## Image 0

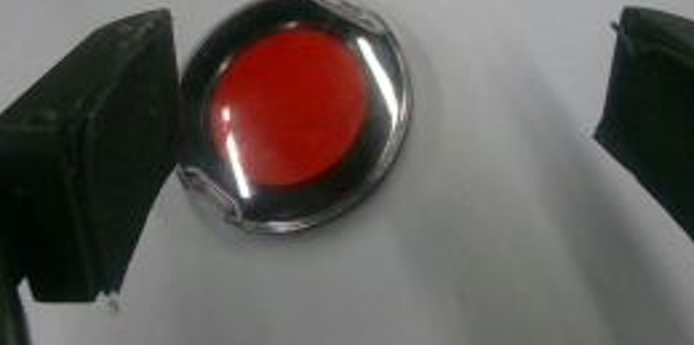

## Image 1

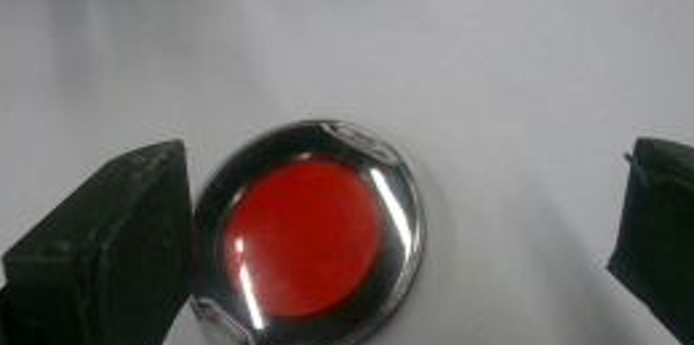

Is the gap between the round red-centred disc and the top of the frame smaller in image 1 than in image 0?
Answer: no
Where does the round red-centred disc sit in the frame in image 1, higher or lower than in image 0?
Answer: lower
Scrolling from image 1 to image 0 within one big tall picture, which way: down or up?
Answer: down
